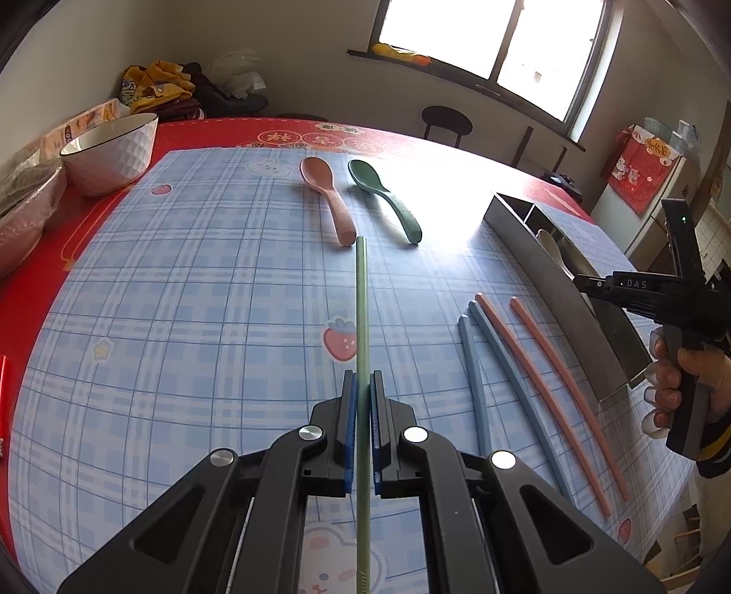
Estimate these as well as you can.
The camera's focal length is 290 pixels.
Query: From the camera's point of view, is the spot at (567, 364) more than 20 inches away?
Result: no
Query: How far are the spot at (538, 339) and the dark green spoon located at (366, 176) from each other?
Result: about 10.0 inches
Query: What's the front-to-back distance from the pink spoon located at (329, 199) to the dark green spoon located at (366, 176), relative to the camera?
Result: about 2.7 inches
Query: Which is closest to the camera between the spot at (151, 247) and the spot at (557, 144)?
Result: the spot at (151, 247)
